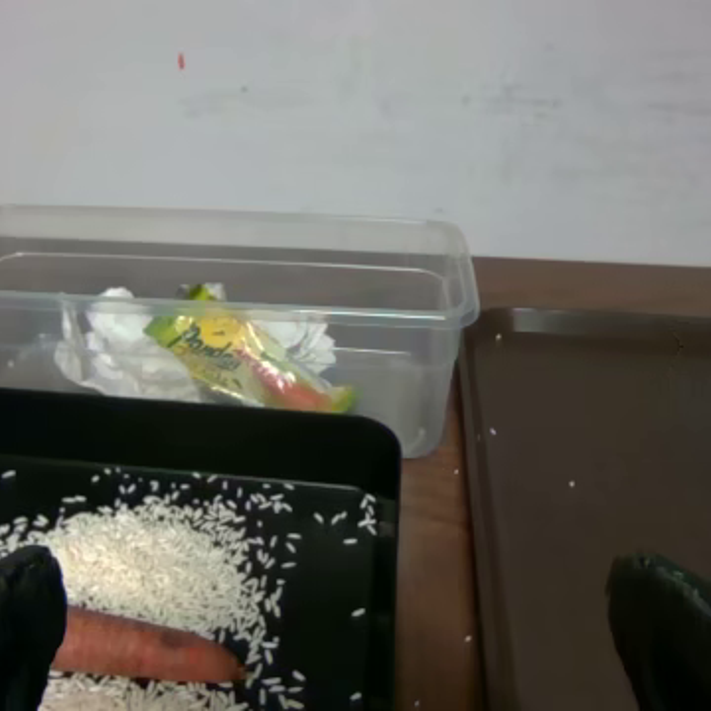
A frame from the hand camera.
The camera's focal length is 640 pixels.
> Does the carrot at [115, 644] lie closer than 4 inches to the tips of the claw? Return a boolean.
False
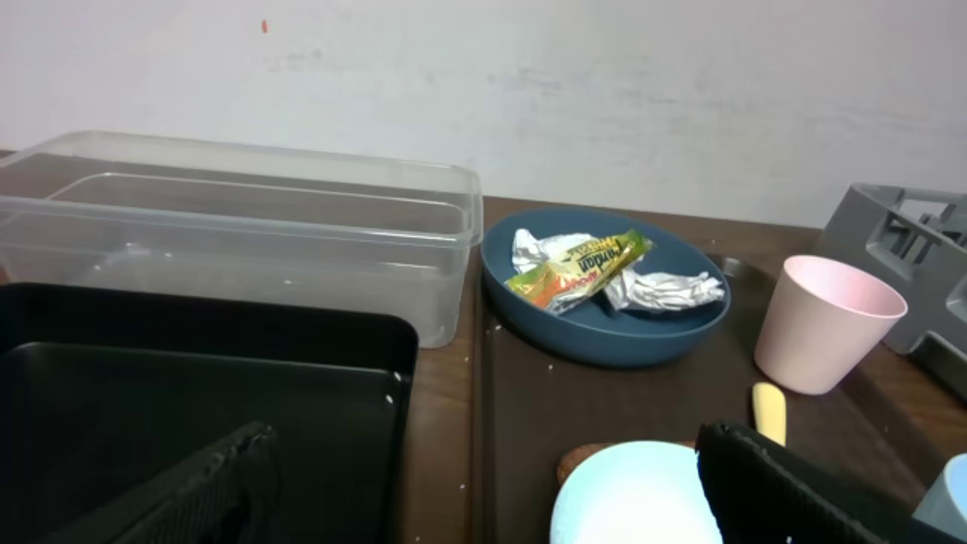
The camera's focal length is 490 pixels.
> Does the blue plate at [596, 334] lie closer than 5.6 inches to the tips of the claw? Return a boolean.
False
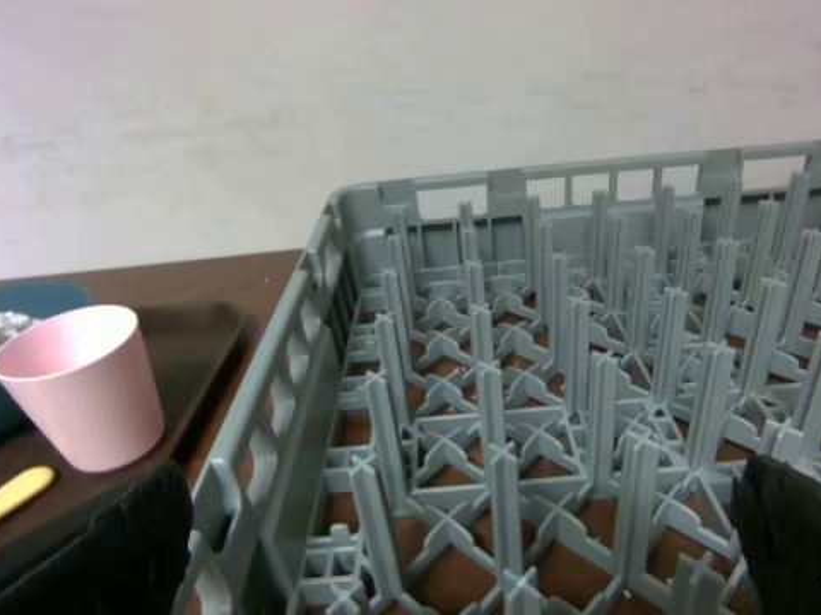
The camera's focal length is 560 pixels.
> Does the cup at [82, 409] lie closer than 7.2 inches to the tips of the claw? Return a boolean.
False
